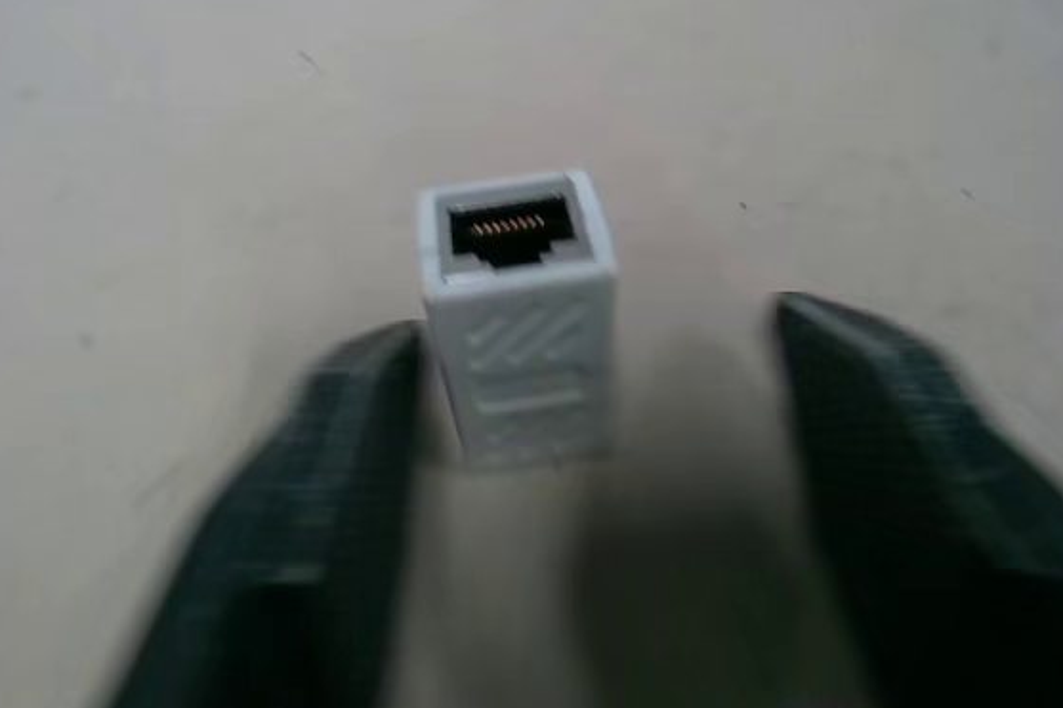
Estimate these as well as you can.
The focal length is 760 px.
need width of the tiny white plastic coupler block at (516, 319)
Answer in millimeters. 22 mm
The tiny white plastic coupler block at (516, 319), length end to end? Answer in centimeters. 4 cm
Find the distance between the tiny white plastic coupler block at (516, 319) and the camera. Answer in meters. 0.09 m
